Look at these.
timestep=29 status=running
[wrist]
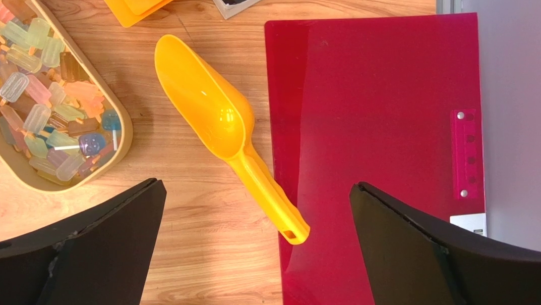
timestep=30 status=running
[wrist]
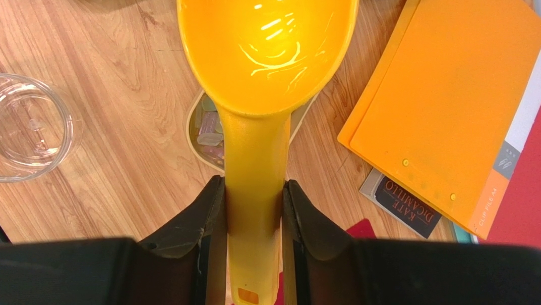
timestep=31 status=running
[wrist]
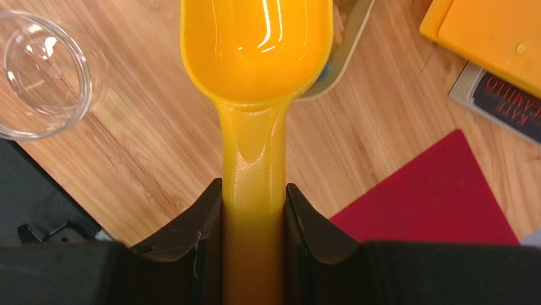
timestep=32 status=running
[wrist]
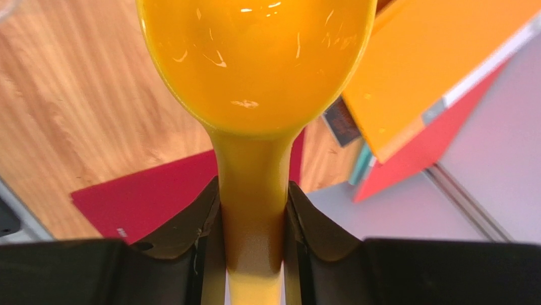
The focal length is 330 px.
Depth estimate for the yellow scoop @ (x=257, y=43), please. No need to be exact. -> around 3 inches
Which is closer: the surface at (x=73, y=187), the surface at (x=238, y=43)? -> the surface at (x=238, y=43)
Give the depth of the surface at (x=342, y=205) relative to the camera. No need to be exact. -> around 27 inches
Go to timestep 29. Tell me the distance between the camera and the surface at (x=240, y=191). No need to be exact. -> around 13 inches
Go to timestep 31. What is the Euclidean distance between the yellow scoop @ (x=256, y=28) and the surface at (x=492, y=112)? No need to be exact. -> around 12 inches
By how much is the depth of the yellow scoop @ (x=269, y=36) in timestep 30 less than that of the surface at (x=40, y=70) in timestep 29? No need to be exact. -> 7 inches
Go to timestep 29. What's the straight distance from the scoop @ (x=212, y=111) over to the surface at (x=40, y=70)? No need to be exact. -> around 6 inches
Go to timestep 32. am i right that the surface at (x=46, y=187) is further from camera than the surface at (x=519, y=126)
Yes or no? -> no
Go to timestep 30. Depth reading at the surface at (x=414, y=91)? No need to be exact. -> around 15 inches
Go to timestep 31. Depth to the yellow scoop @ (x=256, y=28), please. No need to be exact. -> around 5 inches
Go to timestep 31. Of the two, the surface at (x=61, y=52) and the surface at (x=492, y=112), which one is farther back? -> the surface at (x=492, y=112)
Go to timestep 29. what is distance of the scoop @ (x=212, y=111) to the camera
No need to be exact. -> around 11 inches
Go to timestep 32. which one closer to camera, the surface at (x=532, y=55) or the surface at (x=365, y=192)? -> the surface at (x=532, y=55)
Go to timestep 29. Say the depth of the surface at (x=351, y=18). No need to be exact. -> around 14 inches
